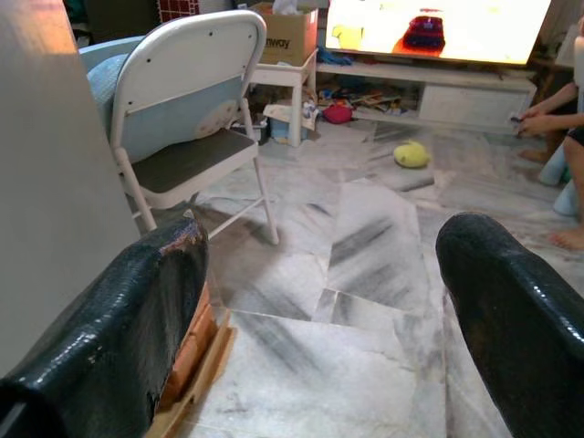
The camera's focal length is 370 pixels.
distance from camera to point column 485, row 241 (cm) = 8.2
est. distance the white folding chair at column 187, row 118 to point column 416, row 317 (cm) = 82.3
measured depth of point column 210, row 61 (cm) = 81.8
direct distance point column 115, row 166–point column 146, row 37 (cm) = 23.2
point column 115, row 166 z-depth (cm) = 64.5
